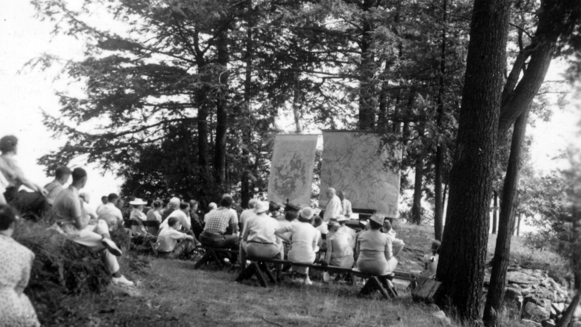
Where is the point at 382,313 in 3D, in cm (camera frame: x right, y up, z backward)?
(130, -210, -795)

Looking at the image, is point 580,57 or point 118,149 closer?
point 580,57

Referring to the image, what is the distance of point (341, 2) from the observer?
66.5 feet

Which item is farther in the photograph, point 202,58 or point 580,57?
point 202,58

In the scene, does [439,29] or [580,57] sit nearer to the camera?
[580,57]

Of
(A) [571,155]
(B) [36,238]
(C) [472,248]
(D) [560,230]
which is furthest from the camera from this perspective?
(D) [560,230]

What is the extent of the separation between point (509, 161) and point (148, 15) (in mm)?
15383

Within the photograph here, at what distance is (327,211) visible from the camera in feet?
48.4

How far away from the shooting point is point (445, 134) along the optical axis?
16844 millimetres

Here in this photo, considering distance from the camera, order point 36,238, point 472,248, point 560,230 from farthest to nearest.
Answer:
point 560,230, point 472,248, point 36,238

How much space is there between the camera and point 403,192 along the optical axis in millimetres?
37719

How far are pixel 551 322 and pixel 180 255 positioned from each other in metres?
9.58

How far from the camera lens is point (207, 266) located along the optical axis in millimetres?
11906

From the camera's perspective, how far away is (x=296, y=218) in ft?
35.6

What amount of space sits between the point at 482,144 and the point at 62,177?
6.17 m

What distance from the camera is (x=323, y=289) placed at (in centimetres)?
986

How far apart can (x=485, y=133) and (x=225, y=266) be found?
604cm

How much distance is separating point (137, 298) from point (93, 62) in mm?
16339

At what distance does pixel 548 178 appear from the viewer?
480 inches

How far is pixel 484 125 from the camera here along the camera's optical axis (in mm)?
8898

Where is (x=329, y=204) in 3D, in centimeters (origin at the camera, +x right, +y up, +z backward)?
(102, -108, -1482)

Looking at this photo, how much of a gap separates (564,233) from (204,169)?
15.3 metres

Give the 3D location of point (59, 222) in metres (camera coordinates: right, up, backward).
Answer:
(-2.77, -0.71, -6.78)
